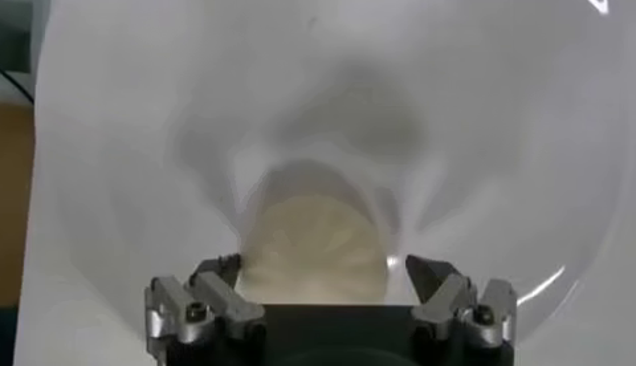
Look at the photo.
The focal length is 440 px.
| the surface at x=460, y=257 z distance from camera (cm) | 26.0 |
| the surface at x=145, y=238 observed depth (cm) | 24.8 |
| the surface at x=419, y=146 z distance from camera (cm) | 25.5 |
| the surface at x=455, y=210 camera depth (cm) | 25.8 |
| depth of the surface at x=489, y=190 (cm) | 25.7 |
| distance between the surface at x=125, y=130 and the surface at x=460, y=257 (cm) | 20.8 |
